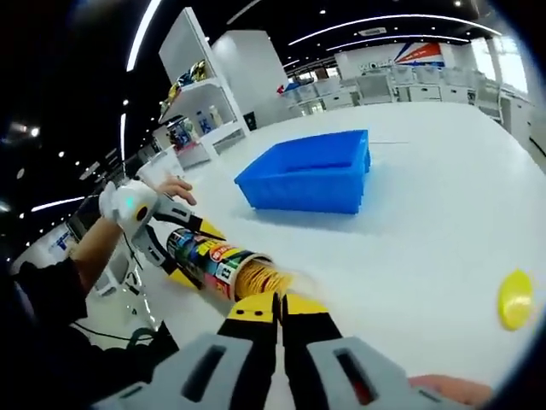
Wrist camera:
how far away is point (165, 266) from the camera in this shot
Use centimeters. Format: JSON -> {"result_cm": 22.2}
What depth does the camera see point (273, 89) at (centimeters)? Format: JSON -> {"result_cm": 270.8}
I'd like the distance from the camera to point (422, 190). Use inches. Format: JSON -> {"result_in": 8.7}
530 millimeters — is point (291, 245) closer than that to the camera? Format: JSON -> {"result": true}
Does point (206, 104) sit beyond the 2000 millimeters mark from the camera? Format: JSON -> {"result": false}
